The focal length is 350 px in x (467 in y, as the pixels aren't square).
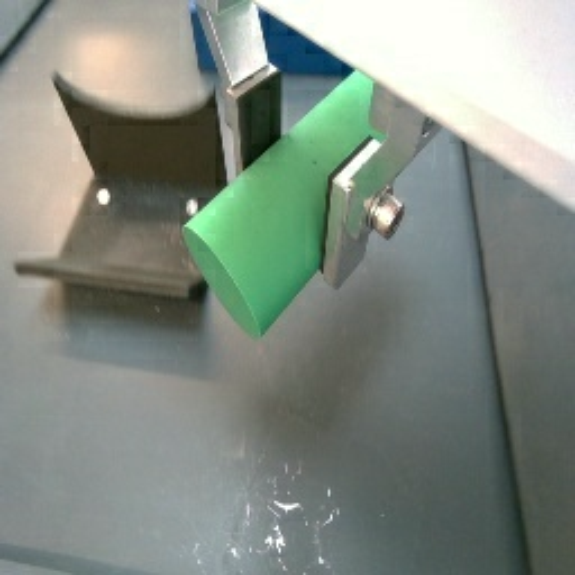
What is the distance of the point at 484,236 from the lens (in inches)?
10.77

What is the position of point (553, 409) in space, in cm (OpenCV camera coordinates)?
(15.8, 5.3, 20.1)

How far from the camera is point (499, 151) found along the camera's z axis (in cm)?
6.1

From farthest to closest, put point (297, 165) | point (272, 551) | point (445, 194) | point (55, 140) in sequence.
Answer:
point (55, 140) > point (445, 194) > point (272, 551) > point (297, 165)

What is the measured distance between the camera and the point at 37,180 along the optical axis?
314 mm

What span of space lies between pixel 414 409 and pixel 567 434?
8.0 centimetres

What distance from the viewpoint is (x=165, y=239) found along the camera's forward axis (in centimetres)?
27.6

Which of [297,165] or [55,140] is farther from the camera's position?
[55,140]

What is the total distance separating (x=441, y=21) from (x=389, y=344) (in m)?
0.202

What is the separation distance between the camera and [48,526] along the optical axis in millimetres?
201

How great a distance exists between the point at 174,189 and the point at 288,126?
0.121m

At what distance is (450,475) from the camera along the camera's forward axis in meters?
0.211

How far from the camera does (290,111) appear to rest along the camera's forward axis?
1.148ft

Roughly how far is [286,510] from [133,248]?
0.599 feet

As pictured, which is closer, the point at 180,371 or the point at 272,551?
the point at 272,551

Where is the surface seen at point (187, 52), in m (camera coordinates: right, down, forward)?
(-0.105, -0.199, 0.393)

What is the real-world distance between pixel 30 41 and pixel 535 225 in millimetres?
530

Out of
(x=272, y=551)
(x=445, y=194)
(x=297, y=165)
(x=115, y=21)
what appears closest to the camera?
(x=297, y=165)

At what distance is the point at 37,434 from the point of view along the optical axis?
22.2 centimetres

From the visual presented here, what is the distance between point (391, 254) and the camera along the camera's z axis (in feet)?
0.909

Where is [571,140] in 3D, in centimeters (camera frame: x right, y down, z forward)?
(4.5, -1.7, 5.3)

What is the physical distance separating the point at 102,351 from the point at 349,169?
0.695 ft

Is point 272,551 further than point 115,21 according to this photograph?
No
